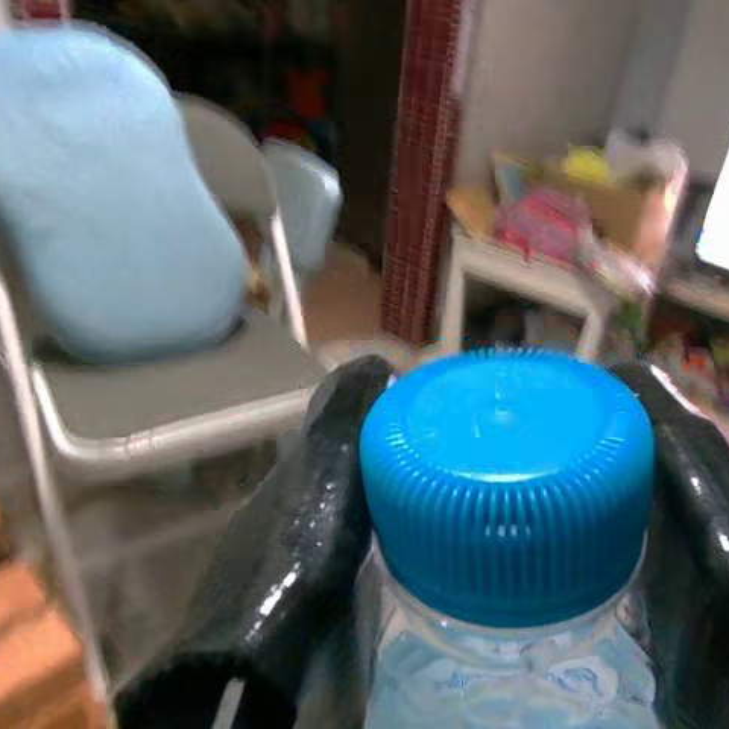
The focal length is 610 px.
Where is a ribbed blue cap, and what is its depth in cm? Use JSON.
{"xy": [509, 456], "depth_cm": 6.2}
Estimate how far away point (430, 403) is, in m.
0.07
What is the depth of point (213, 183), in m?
0.98
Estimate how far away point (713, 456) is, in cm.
6.6
